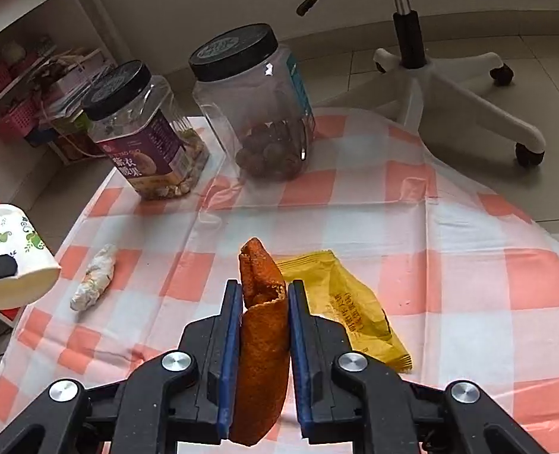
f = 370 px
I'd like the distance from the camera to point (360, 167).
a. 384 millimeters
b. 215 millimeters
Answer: a.
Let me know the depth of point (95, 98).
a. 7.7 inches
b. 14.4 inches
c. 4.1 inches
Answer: b.
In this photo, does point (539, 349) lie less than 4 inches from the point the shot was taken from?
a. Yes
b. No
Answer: b.
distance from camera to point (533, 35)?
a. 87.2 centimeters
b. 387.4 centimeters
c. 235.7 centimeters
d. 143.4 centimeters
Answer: a.
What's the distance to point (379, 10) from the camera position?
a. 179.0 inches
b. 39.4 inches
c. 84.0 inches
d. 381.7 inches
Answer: b.
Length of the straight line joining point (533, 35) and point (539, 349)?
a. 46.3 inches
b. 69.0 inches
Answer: a.
